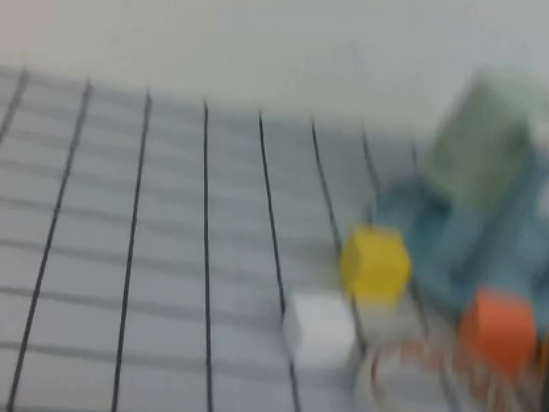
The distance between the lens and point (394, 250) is 53.2cm.
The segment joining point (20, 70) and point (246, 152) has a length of 19.1cm.
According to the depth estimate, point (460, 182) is 53.4cm from the camera.
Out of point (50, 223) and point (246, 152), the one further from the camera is point (246, 152).
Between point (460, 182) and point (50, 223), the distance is 26.7cm.
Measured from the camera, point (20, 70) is 64.4cm away.
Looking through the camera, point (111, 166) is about 58.6cm away.
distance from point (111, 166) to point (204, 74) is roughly 11.8cm
